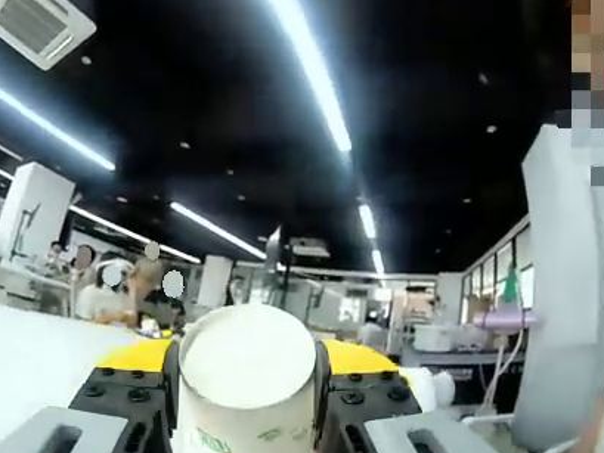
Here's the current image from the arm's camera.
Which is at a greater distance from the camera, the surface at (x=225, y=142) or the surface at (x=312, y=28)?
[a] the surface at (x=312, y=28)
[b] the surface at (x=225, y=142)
b
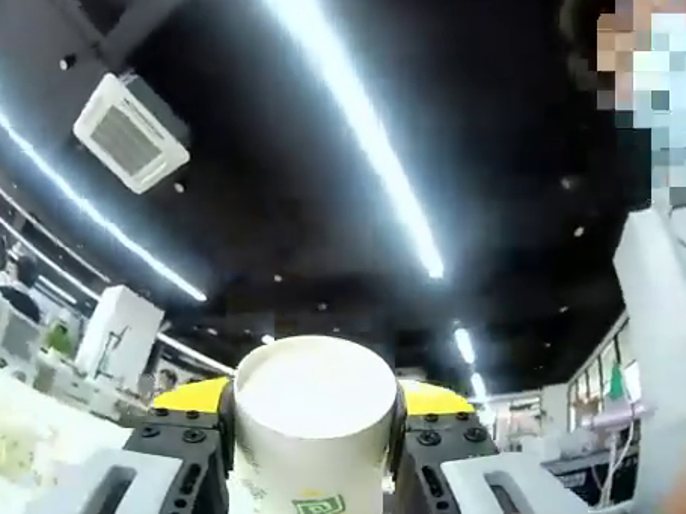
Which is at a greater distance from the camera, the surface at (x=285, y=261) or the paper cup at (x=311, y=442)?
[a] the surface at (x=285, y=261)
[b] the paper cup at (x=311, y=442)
a
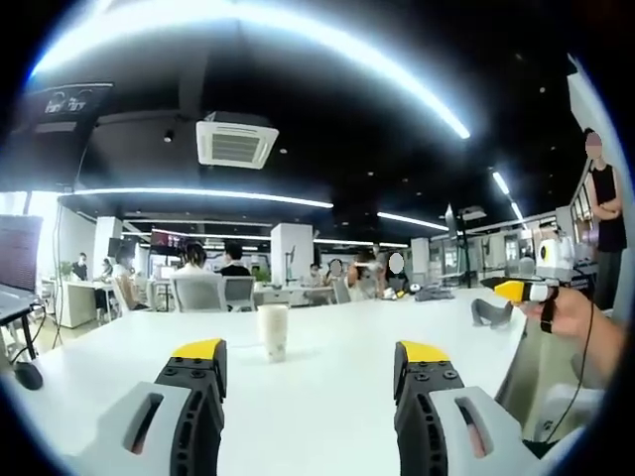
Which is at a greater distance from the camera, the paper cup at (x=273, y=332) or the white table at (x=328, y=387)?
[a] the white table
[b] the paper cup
b
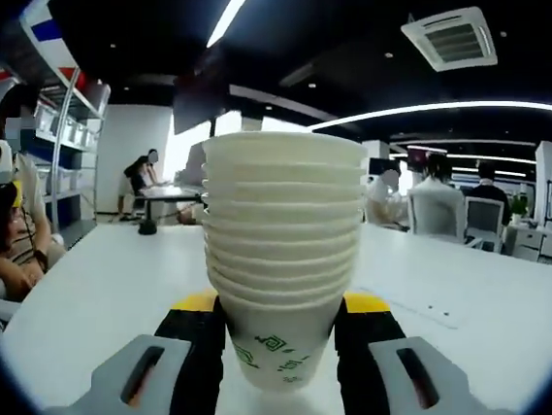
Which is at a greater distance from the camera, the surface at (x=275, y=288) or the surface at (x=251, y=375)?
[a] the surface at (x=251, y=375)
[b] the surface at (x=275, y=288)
a
